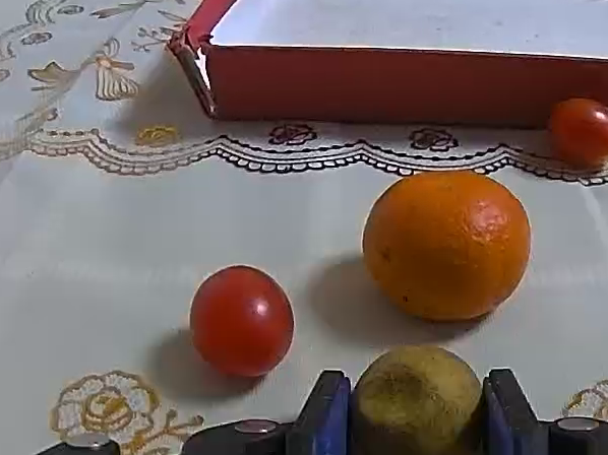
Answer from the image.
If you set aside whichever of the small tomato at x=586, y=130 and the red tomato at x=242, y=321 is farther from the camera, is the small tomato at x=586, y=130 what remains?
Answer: no
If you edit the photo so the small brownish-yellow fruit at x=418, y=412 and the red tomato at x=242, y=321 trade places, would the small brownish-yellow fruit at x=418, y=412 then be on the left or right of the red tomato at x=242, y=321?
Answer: left
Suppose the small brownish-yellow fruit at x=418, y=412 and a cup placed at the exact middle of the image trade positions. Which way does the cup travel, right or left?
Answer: right
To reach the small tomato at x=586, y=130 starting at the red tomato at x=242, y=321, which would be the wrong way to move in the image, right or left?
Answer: left
